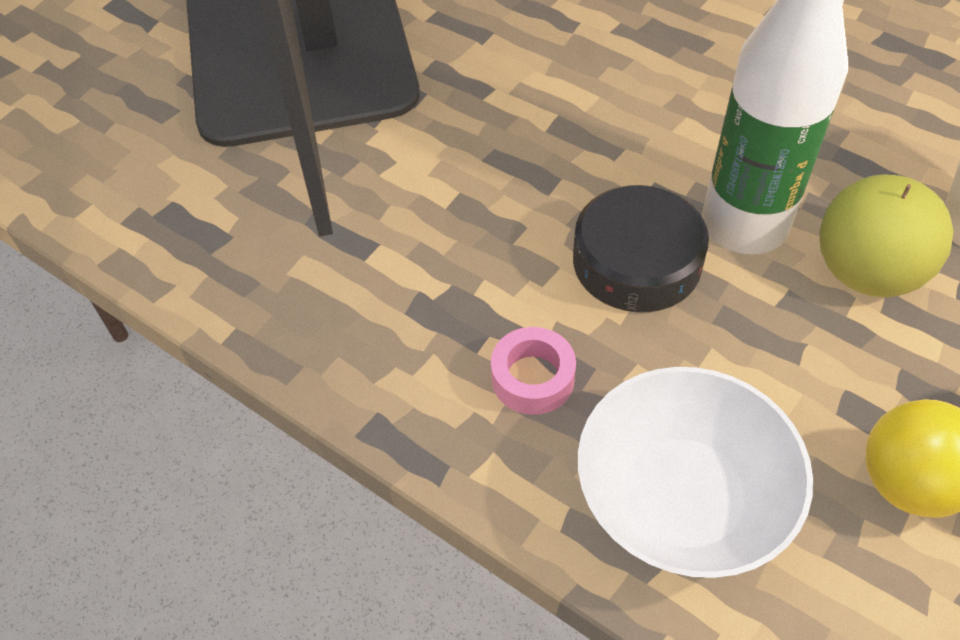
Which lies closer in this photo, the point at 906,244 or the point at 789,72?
the point at 789,72

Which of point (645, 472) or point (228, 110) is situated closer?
point (645, 472)

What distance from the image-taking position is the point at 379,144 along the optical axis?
0.714m

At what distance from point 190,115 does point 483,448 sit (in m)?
0.364

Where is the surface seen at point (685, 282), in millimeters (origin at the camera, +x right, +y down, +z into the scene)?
(128, -23, 601)

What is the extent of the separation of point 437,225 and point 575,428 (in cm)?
18.2

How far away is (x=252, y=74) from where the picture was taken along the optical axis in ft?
2.452

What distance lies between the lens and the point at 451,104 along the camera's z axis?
73.6 cm

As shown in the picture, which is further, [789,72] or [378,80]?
[378,80]

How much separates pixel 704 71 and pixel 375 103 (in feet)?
0.839

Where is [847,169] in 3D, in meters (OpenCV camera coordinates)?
(0.261, -0.107, 0.686)

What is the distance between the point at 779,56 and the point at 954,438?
0.221m

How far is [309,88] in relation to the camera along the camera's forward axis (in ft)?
2.415

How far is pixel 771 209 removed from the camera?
608mm

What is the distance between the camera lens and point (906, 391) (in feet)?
1.905

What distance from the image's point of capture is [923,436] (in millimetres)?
496

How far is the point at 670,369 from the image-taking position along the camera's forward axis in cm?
55.1
